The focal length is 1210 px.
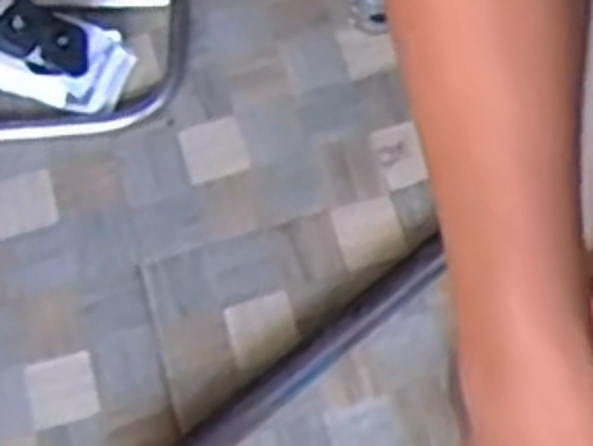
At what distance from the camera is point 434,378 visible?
1.176m

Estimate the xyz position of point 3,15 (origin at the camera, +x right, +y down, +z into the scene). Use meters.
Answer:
(-0.311, -0.220, 1.272)

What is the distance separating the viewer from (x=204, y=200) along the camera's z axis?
125.2cm

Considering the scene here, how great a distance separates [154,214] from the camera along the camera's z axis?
1.247 metres

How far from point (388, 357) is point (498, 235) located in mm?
782

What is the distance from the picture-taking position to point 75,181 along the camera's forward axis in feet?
4.126

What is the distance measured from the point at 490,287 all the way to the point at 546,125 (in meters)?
0.057

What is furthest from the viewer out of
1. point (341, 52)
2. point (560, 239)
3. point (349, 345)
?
point (341, 52)

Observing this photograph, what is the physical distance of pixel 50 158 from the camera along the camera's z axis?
4.170ft

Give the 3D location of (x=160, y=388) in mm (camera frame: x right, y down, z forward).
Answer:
(-132, 160, 1192)

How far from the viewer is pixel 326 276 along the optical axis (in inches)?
48.05

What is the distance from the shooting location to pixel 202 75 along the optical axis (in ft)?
4.245

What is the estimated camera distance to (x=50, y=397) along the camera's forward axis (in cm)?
119.2

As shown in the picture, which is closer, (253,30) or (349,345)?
(349,345)

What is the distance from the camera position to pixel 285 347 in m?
1.189

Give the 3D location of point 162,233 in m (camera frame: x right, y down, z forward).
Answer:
(-0.136, 0.010, 1.240)

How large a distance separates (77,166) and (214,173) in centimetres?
14.3

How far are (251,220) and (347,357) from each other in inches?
7.13

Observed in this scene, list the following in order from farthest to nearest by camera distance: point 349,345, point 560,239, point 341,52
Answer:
point 341,52
point 349,345
point 560,239

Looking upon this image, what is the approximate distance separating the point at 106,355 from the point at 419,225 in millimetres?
344

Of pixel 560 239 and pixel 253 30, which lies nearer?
pixel 560 239

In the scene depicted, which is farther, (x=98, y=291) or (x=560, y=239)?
(x=98, y=291)

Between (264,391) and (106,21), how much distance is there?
0.447m
